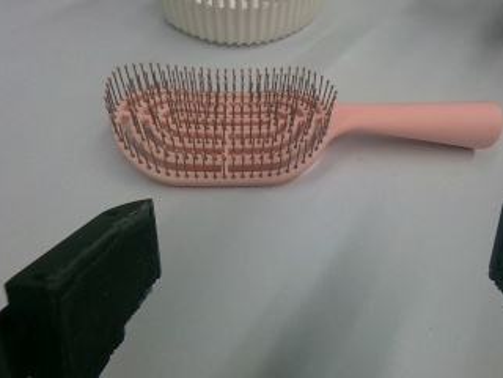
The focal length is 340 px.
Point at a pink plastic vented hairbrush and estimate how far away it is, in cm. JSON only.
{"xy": [216, 128], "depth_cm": 19.2}
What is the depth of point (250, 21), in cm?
24.1
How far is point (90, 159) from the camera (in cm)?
18.9
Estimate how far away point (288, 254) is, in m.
0.17
